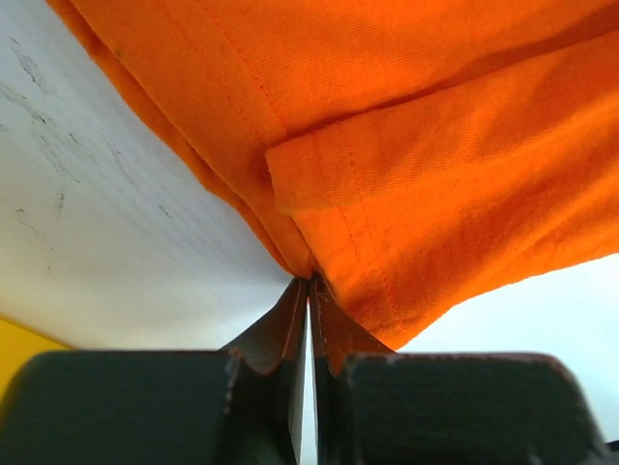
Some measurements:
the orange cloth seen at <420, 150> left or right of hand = Right.
